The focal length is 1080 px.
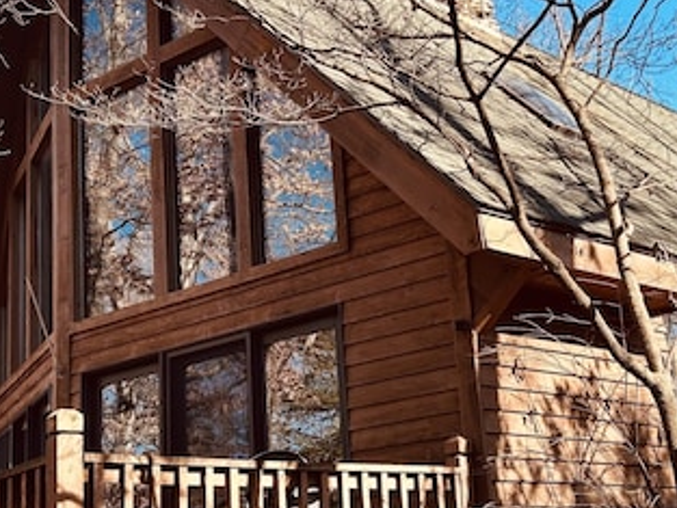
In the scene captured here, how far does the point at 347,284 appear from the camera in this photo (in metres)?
7.59

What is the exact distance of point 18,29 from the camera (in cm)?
1201

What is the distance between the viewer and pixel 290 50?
736 cm

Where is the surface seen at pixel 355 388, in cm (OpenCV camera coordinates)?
(12, 92, 735)

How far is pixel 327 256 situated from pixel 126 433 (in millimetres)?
2652

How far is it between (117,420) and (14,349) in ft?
11.2

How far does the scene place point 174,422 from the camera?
340 inches

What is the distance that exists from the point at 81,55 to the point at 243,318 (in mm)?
3922

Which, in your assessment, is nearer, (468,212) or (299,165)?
(468,212)

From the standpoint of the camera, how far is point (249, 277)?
828 cm

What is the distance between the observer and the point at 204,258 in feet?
29.1

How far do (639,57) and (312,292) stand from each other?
271 cm

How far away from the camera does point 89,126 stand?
10.4m

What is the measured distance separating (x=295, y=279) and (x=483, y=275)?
1.70 meters

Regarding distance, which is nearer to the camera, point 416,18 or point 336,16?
point 336,16

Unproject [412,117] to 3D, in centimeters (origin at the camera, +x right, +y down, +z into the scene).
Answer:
(50, -92, 744)

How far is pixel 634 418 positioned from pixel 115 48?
583cm

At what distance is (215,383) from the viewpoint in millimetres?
8495

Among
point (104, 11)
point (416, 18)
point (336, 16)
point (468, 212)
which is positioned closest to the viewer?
point (468, 212)

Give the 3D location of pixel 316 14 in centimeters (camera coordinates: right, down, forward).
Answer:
(-17, -182, 843)

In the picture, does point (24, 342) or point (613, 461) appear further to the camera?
point (24, 342)

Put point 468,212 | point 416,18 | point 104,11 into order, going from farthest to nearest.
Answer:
point 104,11 > point 416,18 > point 468,212

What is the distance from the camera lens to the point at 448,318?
22.5 feet
